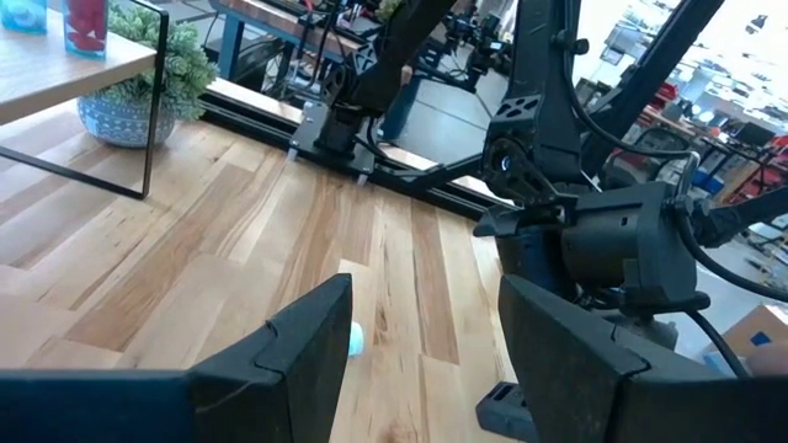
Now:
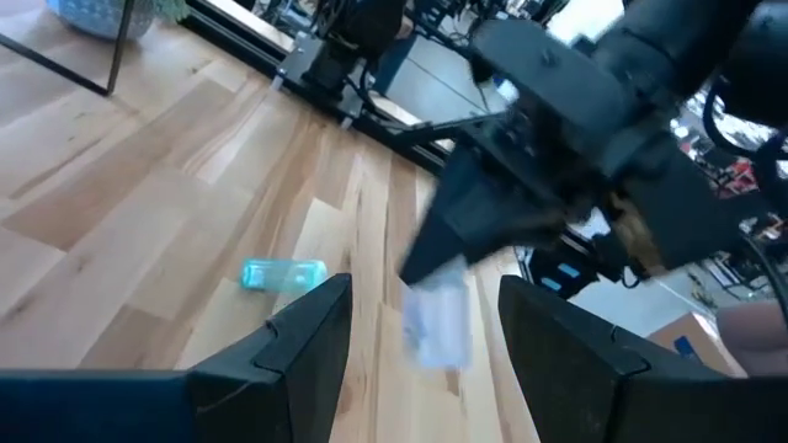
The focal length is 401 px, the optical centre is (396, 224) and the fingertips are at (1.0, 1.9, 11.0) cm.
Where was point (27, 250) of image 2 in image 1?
[89, 357]
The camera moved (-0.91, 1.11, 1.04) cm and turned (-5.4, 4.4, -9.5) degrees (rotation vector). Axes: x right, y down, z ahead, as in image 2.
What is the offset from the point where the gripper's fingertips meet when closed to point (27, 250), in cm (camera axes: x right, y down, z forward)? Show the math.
Match in image 1: (89, 357)
Lens distortion: small
Corrected for the turn = (89, 357) rotated by (5.4, -4.4, 9.5) degrees = (29, 267)
Parallax in y = 267 - 250 = 17 px
Pixels from centre = 267 - 224 = 43 px
Depth = (focal length * move down - pixels from centre * move ahead) / parallax = (401 * 1.11 - 43 * 1.04) / 17 = (445.11 - 44.72) / 17 = 400.39 / 17 = 23.6 cm
Right of the camera ≈ -22.1 cm
Down from the camera ≈ 1.5 cm
Offset = (right, down, depth) - fingertips = (-22.1, 1.5, 23.6) - (1.0, 1.9, 11.0) = (-23.1, -0.4, 12.6) cm
Is that point where the fingertips would close? no
